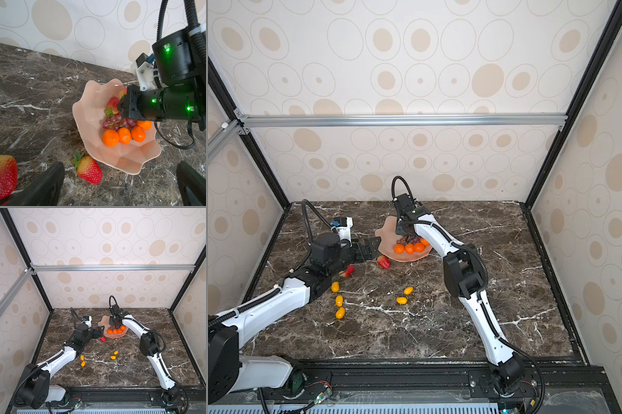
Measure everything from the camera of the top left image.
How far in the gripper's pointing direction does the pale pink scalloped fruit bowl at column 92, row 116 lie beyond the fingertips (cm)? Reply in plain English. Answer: Counting only the direction the gripper points, the pale pink scalloped fruit bowl at column 92, row 116 is ahead of the jaw tips by 20.9 cm.
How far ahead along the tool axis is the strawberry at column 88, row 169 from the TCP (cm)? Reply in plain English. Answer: Counting only the direction the gripper points, the strawberry at column 88, row 169 is ahead of the jaw tips by 9.1 cm.
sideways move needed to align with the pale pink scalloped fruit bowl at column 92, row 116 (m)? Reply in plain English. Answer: The lateral shift required before the jaws line up with the pale pink scalloped fruit bowl at column 92, row 116 is 0.074 m left.
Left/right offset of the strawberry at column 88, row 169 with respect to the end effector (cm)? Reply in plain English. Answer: The side-to-side move that centers the gripper on the strawberry at column 88, row 169 is 6.1 cm left.
